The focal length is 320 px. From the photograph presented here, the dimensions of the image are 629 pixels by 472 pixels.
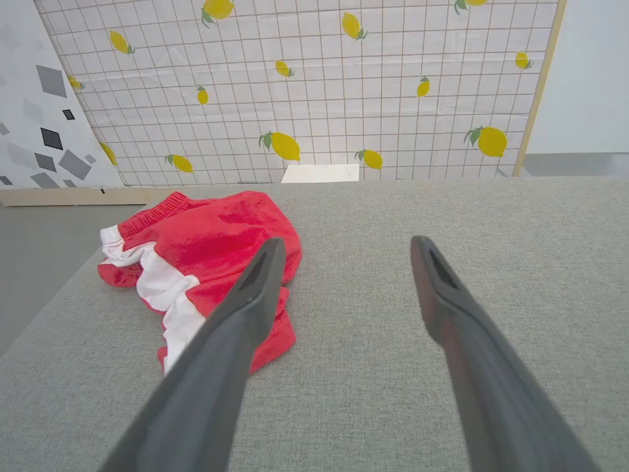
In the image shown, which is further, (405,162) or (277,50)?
(405,162)

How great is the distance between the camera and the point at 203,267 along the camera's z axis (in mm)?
278

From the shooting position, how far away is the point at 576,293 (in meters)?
0.247

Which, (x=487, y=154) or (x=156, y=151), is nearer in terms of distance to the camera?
(x=487, y=154)

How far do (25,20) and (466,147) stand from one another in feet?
4.045

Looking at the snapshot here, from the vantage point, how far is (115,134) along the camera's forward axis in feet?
3.283

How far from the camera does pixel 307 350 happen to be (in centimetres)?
24.3

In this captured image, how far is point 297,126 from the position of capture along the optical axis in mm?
906

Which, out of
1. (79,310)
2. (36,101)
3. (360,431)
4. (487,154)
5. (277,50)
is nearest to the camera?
(360,431)

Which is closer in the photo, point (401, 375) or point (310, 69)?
point (401, 375)

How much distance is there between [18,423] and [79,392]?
1.86 inches

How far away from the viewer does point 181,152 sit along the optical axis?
1.014 m

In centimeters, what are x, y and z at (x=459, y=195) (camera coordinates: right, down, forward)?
(18.3, -5.2, 38.8)

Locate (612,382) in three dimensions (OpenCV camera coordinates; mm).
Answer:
(197, 97, 193)

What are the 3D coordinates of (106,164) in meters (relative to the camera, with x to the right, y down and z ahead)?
(-0.690, -0.239, 1.084)

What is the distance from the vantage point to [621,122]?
93.2cm

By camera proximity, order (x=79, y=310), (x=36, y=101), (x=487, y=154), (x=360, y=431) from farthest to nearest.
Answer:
(x=36, y=101), (x=487, y=154), (x=79, y=310), (x=360, y=431)

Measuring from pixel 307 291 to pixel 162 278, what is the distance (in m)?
0.120

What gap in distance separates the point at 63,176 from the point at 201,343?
54.75 inches

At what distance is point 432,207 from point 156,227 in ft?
0.947

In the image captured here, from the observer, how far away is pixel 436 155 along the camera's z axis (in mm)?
902

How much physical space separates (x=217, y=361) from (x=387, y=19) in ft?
2.801

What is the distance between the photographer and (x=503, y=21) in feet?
2.210
